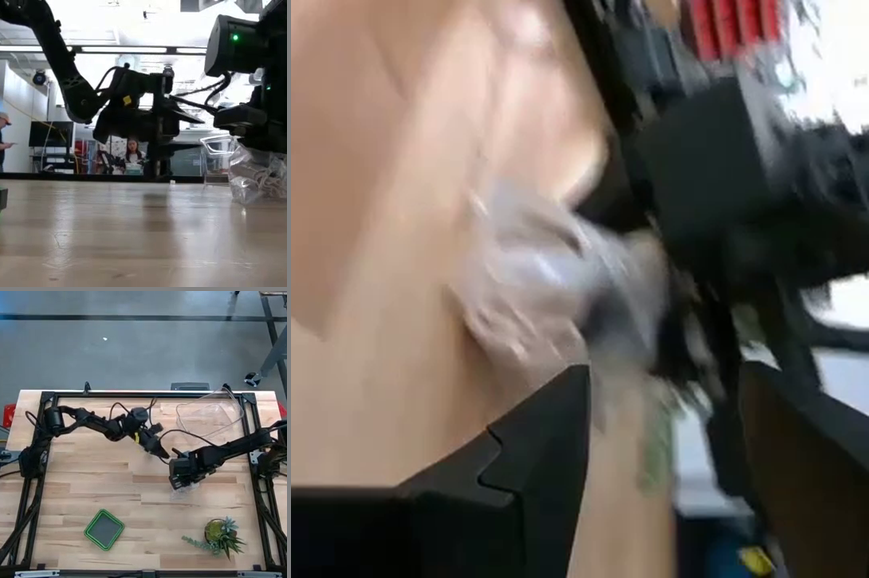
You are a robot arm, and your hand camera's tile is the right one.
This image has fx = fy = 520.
### Measured only along the gripper's pointing direction, how far away from the fingertips is the blurred bag @ column 530, row 297 in m?
0.090 m

### Is the blurred bag @ column 530, row 297 to your left, gripper-wise? Reply YES or NO.
YES

